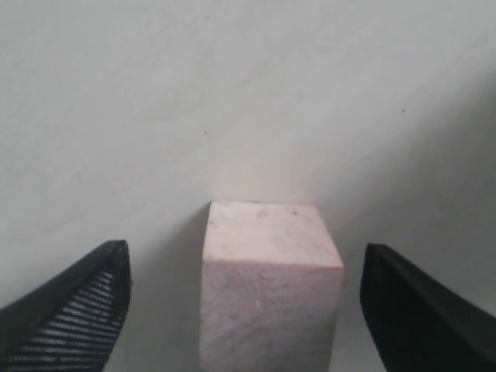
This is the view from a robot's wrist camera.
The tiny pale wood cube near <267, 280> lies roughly 0.8 inches from the fingertips.
